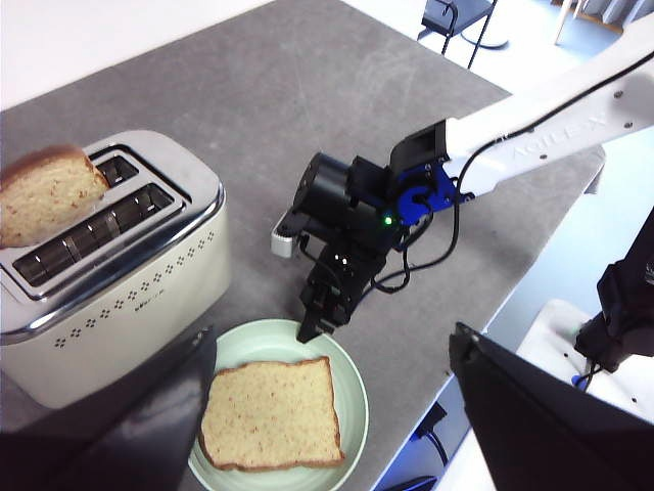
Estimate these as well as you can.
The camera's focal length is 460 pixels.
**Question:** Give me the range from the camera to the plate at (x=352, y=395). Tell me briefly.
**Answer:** From the lens, the plate at (x=352, y=395) is about 52.0 centimetres away.

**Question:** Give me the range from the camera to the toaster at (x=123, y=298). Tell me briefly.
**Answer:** From the lens, the toaster at (x=123, y=298) is about 40.5 centimetres away.

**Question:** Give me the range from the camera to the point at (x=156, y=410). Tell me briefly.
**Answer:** From the lens, the point at (x=156, y=410) is about 9.5 centimetres away.

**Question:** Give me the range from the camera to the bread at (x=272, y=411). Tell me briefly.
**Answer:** From the lens, the bread at (x=272, y=411) is about 49.8 centimetres away.

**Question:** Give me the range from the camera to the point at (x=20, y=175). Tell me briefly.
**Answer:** From the lens, the point at (x=20, y=175) is about 38.3 centimetres away.

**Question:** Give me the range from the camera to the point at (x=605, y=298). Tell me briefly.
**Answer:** From the lens, the point at (x=605, y=298) is about 53.8 centimetres away.

